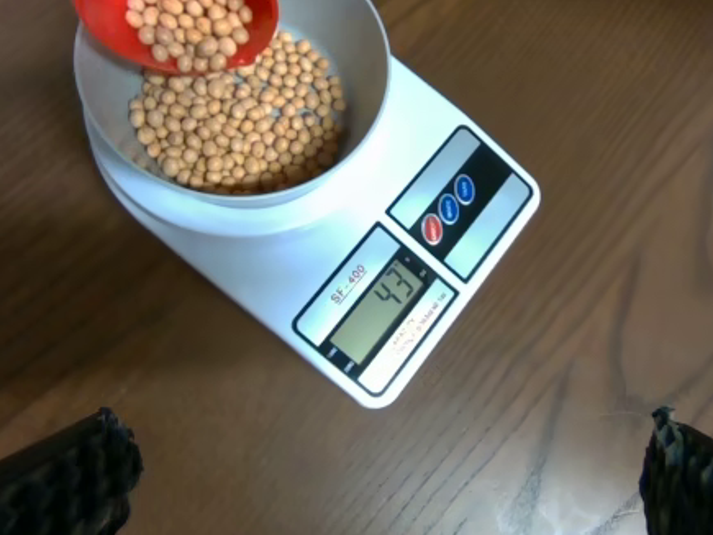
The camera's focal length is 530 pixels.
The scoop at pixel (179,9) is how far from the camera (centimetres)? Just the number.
20.4

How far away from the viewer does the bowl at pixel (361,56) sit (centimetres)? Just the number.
24.0

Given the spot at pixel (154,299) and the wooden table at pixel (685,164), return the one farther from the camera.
wooden table at pixel (685,164)

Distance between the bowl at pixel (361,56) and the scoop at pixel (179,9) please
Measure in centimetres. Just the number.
7.8

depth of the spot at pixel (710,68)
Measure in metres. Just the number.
0.339

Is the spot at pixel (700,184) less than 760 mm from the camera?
yes

